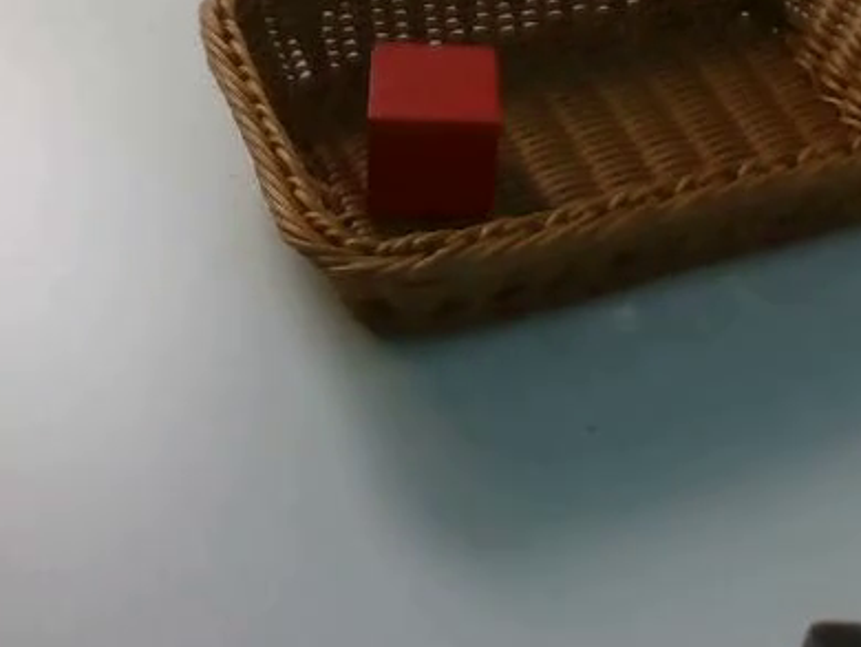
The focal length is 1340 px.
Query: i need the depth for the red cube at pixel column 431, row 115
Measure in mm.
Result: It's roughly 528 mm from the lens.
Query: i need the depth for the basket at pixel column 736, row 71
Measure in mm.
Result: It's roughly 632 mm from the lens.
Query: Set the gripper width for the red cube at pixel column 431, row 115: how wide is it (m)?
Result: 0.051 m or so.
